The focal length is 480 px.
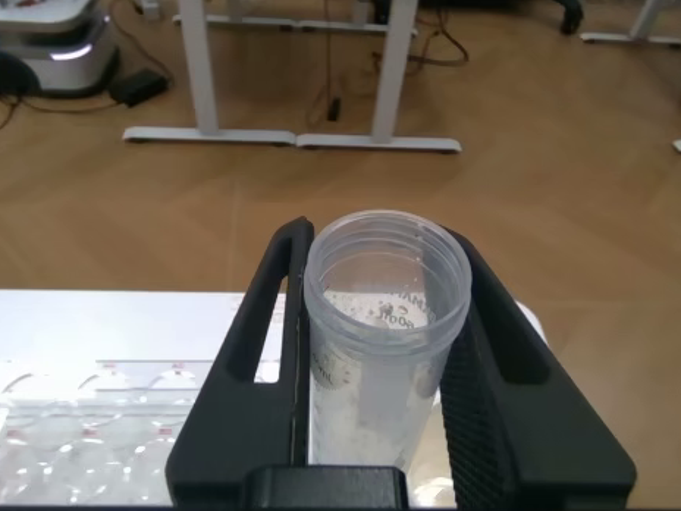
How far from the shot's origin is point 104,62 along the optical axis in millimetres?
1852

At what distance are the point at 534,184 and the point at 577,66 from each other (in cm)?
100.2

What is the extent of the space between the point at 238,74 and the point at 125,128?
21.81 inches

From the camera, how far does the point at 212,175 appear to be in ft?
5.085

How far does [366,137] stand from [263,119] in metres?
0.399

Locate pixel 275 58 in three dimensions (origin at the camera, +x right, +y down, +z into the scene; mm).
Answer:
(-290, -875, 2114)

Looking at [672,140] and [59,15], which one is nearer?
[59,15]

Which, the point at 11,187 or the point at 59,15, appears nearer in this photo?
the point at 11,187

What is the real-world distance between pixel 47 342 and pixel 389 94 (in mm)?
1401

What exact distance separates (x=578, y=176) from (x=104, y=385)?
5.850 ft

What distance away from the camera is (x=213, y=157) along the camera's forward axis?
5.295ft

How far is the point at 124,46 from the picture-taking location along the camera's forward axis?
81.49 inches

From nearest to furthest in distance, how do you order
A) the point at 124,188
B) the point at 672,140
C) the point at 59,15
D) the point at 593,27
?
1. the point at 124,188
2. the point at 59,15
3. the point at 672,140
4. the point at 593,27

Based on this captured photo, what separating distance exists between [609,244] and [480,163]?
1.641ft

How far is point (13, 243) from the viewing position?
129.8cm

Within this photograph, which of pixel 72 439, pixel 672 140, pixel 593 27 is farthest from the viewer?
pixel 593 27

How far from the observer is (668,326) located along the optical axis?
4.261 ft

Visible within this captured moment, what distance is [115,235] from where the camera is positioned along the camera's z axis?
1.345 meters

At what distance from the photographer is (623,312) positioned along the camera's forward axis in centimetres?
132.1

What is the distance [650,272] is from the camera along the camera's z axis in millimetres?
1433

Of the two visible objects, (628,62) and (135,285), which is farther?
(628,62)

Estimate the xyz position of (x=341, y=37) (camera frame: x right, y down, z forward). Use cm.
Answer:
(0.3, -104.5, 229.2)

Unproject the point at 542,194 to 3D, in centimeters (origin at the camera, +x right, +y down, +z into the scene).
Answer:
(68.6, -20.7, 163.1)
